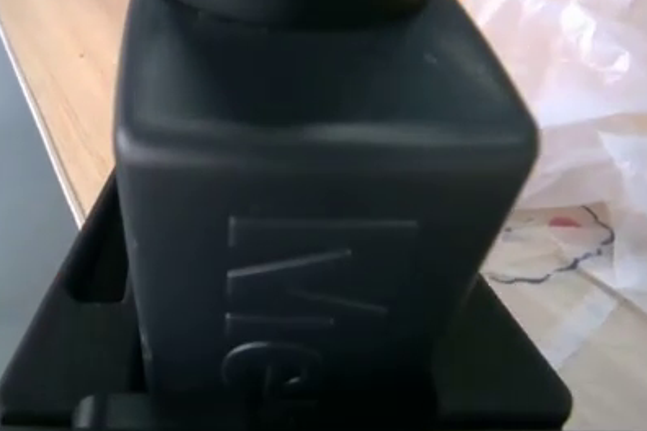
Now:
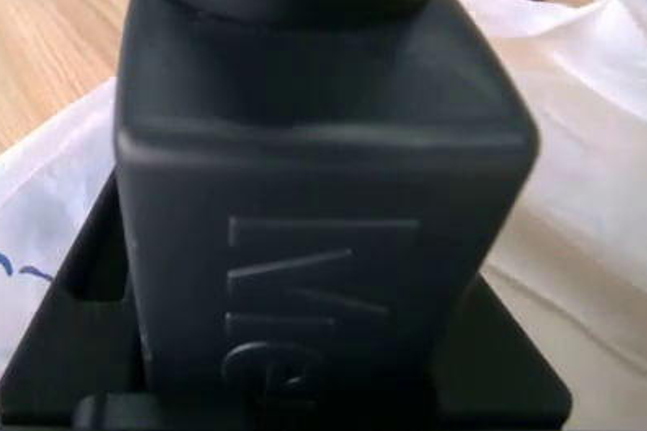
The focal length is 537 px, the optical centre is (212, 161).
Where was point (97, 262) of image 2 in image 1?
on the gripper
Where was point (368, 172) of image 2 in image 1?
on the gripper
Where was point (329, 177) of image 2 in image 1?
on the gripper
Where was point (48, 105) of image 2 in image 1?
hidden
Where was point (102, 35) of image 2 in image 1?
hidden
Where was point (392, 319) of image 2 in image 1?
on the gripper
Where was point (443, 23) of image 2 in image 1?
on the gripper
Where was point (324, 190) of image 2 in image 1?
on the gripper
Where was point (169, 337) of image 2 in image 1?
on the gripper
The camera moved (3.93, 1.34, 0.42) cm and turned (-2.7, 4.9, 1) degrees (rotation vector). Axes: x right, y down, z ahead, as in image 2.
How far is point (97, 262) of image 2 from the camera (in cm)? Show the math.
In image 1: it moves with the camera, so can't triangulate
Depth by eye ≈ 8.7 cm
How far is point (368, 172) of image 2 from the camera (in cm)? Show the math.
In image 1: it moves with the camera, so can't triangulate
Depth by eye ≈ 4.8 cm
